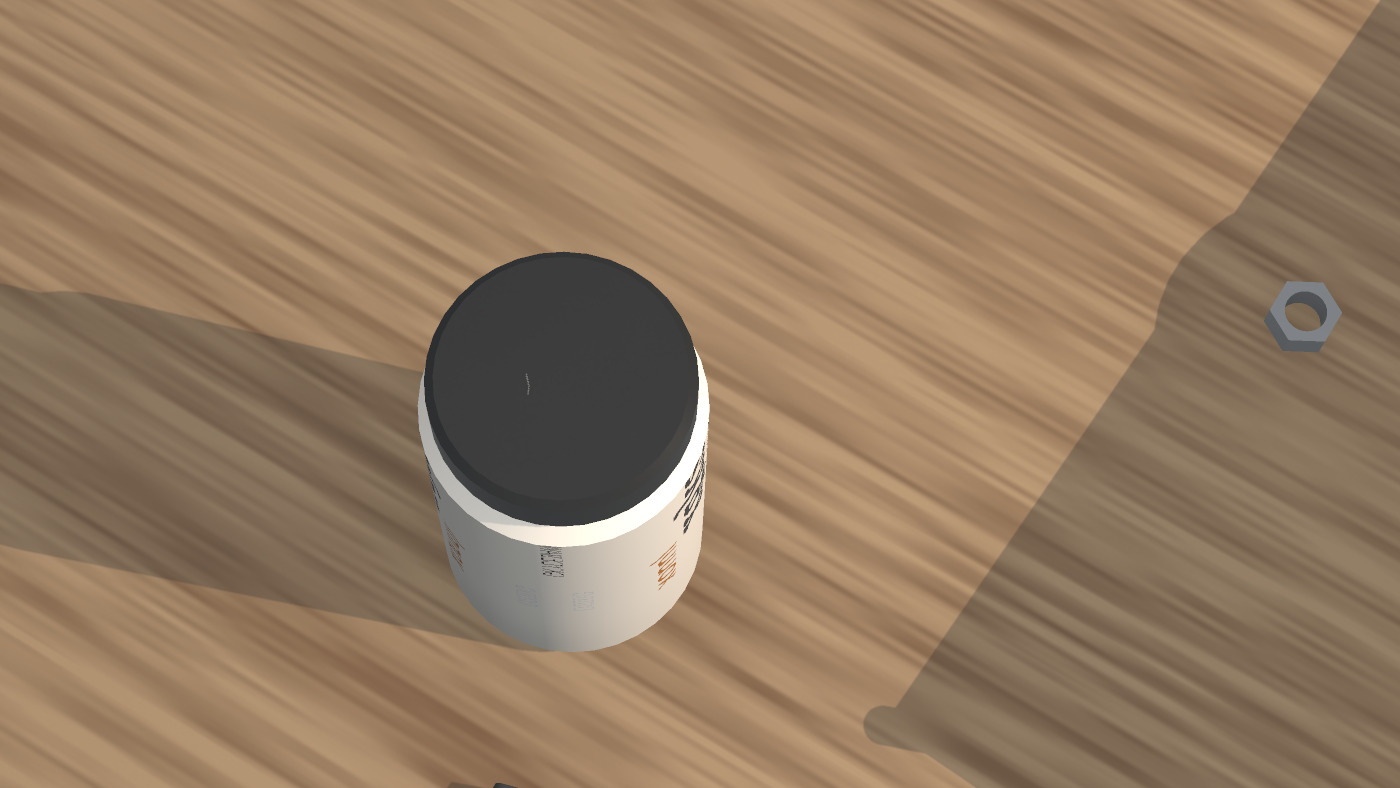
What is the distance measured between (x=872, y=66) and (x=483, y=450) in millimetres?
211

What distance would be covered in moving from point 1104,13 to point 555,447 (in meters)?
0.245

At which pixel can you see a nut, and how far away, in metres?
[1314, 300], 0.800 metres

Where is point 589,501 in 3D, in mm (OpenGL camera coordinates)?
(-23, -23, -660)

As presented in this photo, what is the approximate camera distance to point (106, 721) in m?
0.765

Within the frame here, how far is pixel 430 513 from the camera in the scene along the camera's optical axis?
2.569 ft

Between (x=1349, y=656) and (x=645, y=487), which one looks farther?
(x=1349, y=656)

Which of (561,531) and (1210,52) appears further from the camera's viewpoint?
(1210,52)

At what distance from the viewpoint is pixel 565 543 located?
67.6cm

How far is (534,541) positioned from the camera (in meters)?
0.676

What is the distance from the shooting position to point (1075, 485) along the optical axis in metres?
0.788

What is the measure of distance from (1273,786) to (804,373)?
6.13 inches

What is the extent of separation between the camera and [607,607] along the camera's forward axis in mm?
731

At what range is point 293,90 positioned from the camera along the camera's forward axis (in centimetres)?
81.9

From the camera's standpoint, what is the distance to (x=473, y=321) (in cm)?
67.1

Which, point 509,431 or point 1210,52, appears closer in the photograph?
point 509,431

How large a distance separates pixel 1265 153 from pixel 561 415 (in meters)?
0.244

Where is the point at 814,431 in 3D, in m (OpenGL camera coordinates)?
(0.029, -0.010, -0.791)
